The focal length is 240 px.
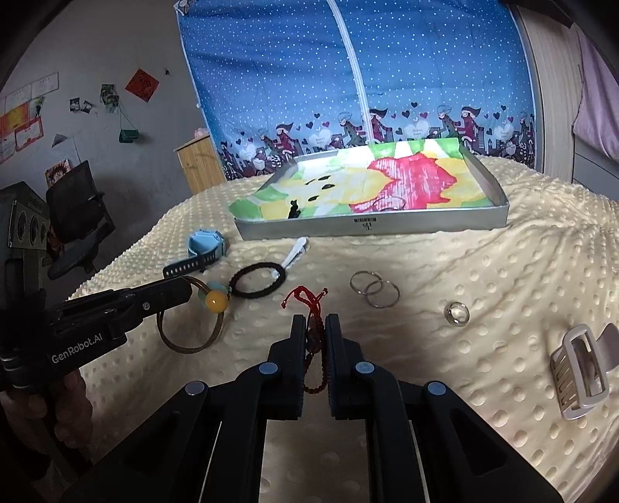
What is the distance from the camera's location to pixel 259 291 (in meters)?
0.212

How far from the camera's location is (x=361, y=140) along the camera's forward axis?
808mm

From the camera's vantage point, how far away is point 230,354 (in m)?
0.164

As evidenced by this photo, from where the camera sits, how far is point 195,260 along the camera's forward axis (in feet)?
0.859

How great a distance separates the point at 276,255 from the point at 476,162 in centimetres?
32.8

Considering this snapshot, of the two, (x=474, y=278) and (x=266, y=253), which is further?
(x=266, y=253)

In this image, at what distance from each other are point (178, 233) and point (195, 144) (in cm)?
121.3

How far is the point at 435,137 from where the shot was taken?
69.1 centimetres

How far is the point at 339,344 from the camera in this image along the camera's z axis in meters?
0.091

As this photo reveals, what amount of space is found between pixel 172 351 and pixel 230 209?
0.206 metres

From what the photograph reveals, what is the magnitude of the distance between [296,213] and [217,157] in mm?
1054

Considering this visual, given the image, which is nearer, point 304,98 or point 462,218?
point 462,218

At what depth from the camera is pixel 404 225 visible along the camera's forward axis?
23.2cm

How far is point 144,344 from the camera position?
0.619ft

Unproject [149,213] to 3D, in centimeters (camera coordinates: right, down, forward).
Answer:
(-151.9, -45.0, 182.4)

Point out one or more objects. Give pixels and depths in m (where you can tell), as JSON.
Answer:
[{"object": "tray", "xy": [371, 228], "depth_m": 0.247}, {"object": "bead cord", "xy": [190, 333]}, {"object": "red bracelet", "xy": [310, 306]}]

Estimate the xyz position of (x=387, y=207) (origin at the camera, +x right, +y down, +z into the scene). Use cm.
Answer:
(9.6, -6.7, 28.5)
